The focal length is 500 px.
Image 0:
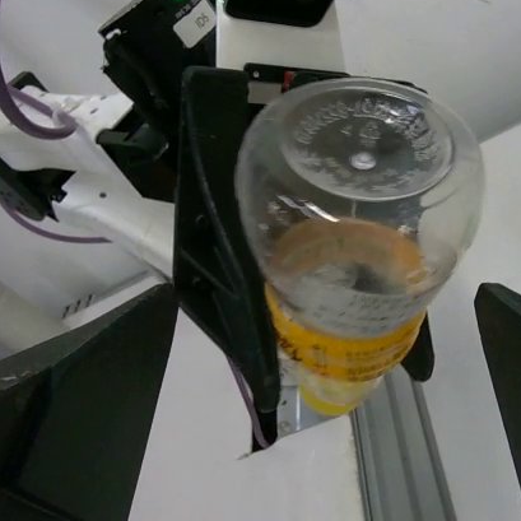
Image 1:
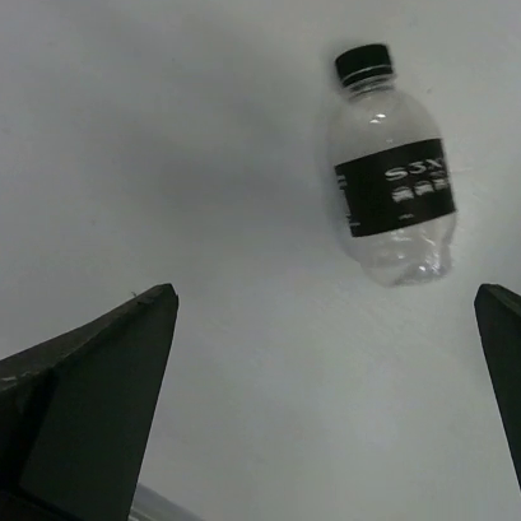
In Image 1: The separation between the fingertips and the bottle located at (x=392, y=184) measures 116 millimetres.
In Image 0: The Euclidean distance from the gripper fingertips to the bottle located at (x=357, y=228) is 37 millimetres.
